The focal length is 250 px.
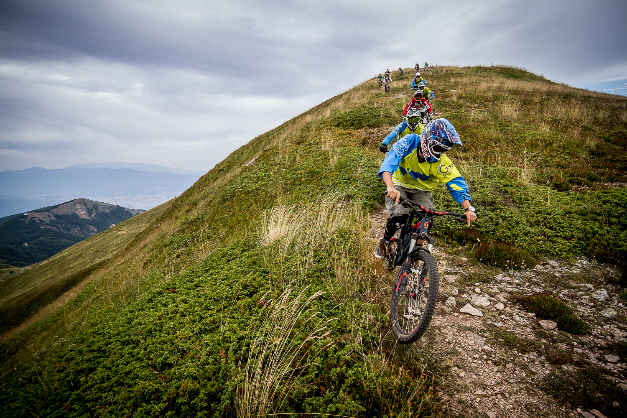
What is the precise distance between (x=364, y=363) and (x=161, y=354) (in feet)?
9.05

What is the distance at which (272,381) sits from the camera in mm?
2732

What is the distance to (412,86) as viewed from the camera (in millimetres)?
13367

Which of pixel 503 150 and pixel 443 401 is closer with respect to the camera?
pixel 443 401

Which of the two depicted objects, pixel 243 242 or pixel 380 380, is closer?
pixel 380 380

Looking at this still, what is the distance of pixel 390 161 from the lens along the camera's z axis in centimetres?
391

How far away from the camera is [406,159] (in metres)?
4.32

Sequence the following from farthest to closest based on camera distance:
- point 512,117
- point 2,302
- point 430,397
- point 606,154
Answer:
1. point 2,302
2. point 512,117
3. point 606,154
4. point 430,397

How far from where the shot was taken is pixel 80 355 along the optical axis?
3.54 meters

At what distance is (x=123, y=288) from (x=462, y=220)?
8.55m

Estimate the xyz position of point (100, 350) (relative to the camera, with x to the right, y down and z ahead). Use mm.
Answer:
(-3175, 2116, 3674)

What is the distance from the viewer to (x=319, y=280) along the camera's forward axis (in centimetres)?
467

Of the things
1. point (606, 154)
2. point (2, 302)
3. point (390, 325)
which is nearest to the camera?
point (390, 325)

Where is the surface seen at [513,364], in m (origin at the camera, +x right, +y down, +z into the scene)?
(2.62, 2.03, 3.22)

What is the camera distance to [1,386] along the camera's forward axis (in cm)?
322

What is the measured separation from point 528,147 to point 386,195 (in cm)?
1007

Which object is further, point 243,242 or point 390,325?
point 243,242

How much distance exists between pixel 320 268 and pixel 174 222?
38.9 ft

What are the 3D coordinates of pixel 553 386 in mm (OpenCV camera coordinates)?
(2852, 2106, 2932)

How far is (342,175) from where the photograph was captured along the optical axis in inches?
350

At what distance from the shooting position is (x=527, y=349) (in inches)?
135

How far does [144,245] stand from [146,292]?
11.7 m

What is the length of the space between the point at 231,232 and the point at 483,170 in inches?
343
